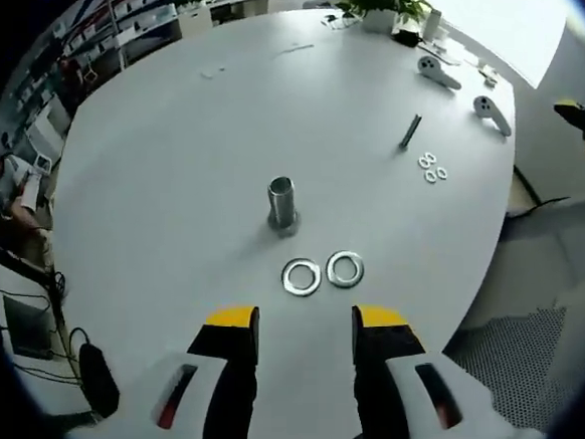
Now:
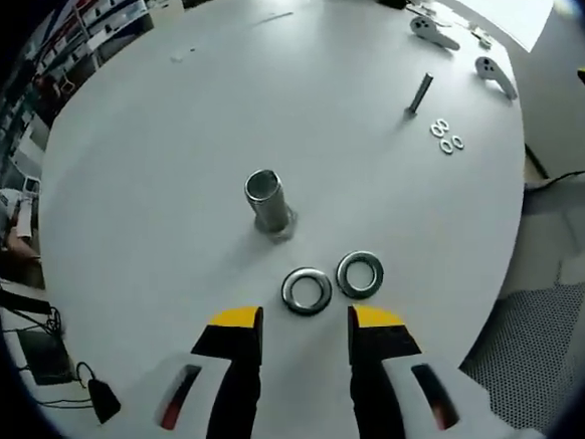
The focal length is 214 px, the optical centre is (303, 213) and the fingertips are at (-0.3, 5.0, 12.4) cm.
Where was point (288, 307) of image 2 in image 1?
[285, 290]
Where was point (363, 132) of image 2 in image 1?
[361, 158]
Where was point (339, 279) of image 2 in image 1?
[328, 271]
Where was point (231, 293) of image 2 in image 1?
[237, 279]
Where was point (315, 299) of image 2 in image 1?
[307, 284]
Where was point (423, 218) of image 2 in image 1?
[403, 232]
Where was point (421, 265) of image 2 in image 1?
[398, 269]
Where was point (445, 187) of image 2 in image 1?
[425, 209]
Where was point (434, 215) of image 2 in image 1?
[413, 231]
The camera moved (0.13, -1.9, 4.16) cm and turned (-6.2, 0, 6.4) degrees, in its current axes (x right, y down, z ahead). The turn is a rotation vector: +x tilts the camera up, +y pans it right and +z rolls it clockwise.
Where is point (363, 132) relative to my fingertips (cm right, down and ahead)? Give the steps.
In image 1: (361, 158)
Lens distortion: small
Corrected for the turn = (361, 158) rotated by (6.2, 0, -6.4) degrees = (355, 126)
Disparity in x = 355 - 363 = -8 px, too small to triangulate
Estimated depth: about 19.4 cm
Right of the camera: about 5.9 cm
Down from the camera: about -8.0 cm
Offset = (right, down, depth) - fingertips = (5.9, -8.0, 19.4) - (-0.3, 5.0, 12.4) = (6.2, -13.0, 7.0) cm
Between the fingers? no
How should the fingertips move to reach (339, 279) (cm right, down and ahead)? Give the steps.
In image 1: (328, 271)
Lens distortion: small
Corrected for the turn = (328, 271) rotated by (6.2, 0, -6.4) degrees = (332, 244)
Disparity in y = 244 - 279 = -35 px
Pixels from centre = 244 - 213 = 31 px
Depth = (focal length * move down - pixels from centre * move ahead) / disparity = (214 * (-1.9) - 31 * 4.16) / (-35) = (-406.6 - 128.96) / (-35) = -535.56 / (-35) = 15.3 cm
Right of the camera: about 2.7 cm
Down from the camera: about 5.0 cm
Offset = (right, down, depth) - fingertips = (2.7, 5.0, 15.3) - (-0.3, 5.0, 12.4) = (3.0, 0.0, 2.9) cm
Between the fingers? no
